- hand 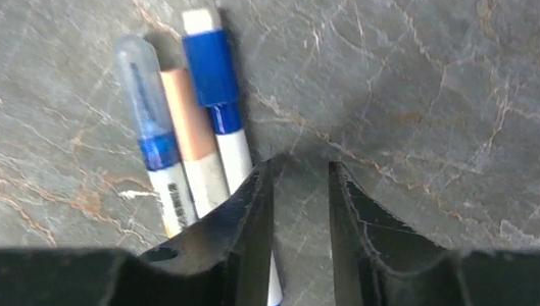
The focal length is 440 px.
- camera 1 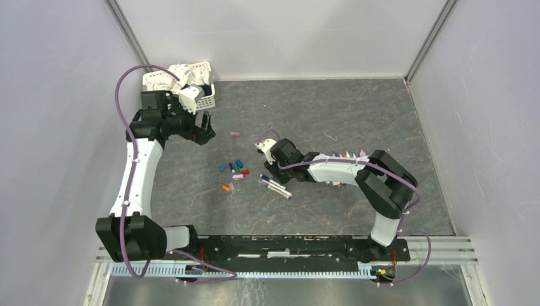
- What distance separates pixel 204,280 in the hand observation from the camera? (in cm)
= 5.5
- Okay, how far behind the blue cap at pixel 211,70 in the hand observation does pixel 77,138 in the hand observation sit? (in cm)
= 2.3
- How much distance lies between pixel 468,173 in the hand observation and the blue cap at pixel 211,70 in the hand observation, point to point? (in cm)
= 9.4
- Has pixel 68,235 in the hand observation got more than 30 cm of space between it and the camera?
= No.
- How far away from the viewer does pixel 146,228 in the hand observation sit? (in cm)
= 17.0
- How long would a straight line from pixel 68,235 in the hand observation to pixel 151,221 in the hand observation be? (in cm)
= 3.3
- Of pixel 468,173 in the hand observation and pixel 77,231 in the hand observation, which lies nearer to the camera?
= pixel 468,173 in the hand observation
